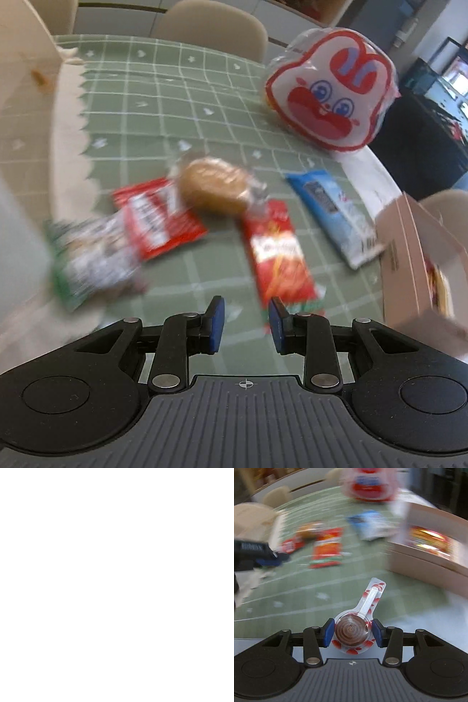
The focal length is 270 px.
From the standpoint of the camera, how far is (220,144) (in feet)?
1.085

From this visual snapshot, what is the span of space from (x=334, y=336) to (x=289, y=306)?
0.458ft

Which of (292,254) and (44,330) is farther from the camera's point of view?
(292,254)

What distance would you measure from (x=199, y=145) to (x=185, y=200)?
0.103 metres

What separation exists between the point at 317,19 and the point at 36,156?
150.8 cm

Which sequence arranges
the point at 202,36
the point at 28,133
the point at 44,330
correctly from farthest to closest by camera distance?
the point at 202,36 → the point at 28,133 → the point at 44,330

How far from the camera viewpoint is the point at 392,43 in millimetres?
1618

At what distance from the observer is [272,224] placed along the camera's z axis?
27.2 cm

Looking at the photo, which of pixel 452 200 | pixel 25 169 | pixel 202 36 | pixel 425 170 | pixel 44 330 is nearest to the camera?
pixel 44 330

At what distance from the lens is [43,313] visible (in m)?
0.140

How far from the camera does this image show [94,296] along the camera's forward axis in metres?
0.169

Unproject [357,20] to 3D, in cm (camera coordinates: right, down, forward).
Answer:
(133.5, -238.9, 205.0)

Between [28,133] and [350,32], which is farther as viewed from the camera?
[350,32]

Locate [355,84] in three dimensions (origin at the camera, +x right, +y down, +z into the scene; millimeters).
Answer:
(187, -236, 345)

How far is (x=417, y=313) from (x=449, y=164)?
190.4cm

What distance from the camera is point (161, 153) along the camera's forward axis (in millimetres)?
280

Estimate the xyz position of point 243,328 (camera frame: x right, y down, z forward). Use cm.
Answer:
(0.7, 7.5, 20.3)

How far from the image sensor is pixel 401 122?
1.751m

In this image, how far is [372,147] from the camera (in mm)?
2073

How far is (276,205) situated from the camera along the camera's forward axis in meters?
0.294

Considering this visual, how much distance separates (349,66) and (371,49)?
0.176ft

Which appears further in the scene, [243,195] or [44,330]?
[243,195]

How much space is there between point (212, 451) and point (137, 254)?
0.174 metres
